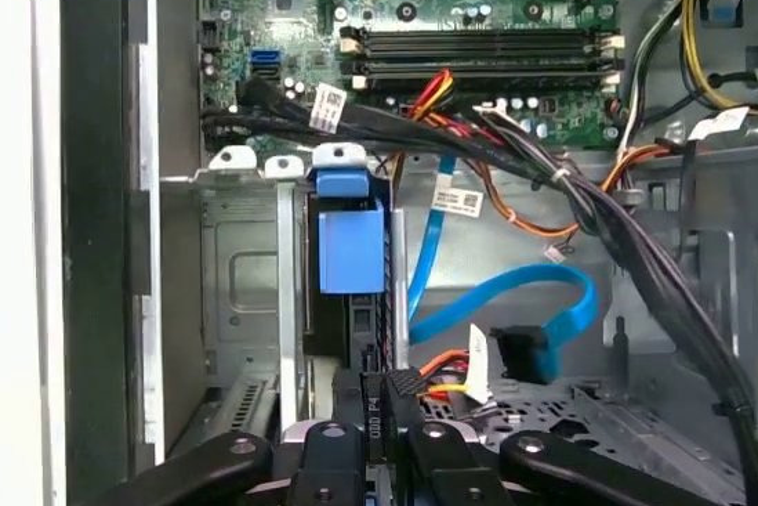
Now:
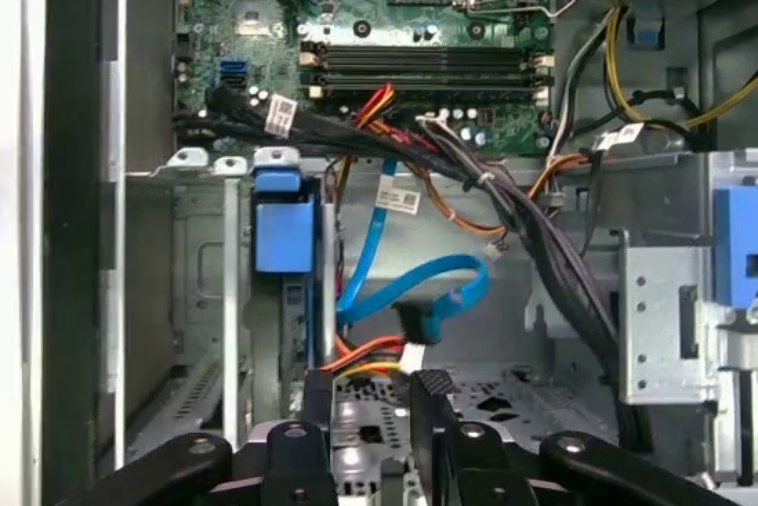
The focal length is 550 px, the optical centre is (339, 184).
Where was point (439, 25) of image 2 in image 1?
[492, 6]
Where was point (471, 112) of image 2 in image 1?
[532, 101]
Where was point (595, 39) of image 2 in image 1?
[668, 17]
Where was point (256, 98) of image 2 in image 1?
[292, 91]
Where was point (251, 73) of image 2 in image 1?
[286, 64]
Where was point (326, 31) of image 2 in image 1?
[367, 15]
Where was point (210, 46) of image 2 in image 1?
[239, 35]
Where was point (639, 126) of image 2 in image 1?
[742, 112]
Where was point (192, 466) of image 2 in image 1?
on the gripper
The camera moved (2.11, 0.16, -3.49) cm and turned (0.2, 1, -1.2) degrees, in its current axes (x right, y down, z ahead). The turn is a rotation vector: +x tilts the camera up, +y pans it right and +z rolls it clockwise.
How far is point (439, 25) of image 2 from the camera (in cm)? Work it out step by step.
In image 1: (492, 6)
Lens distortion: small
With the camera's turn undone = (492, 6) rotated by (-0.2, -1, 1.2) degrees = (485, 12)
Parallax in x = 485 − 439 = 46 px
Pixels from centre = 485 − 339 = 146 px
Depth = (focal length × move right − pixels from centre × move ahead) ÷ parallax = (550 × 2.11 − 146 × (-3.49)) ÷ 46 = (1160.5 − (-509.54)) ÷ 46 = 1670.04 ÷ 46 = 36.3 cm
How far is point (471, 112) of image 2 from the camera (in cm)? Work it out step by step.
In image 1: (532, 101)
Lens distortion: small
With the camera's turn undone = (532, 101) rotated by (-0.2, -1, 1.2) degrees = (523, 107)
Parallax in x = 523 − 471 = 52 px
Pixels from centre = 523 − 339 = 184 px
Depth = (focal length × move right − pixels from centre × move ahead) ÷ parallax = (550 × 2.11 − 184 × (-3.49)) ÷ 52 = (1160.5 − (-642.16)) ÷ 52 = 1802.66 ÷ 52 = 34.7 cm
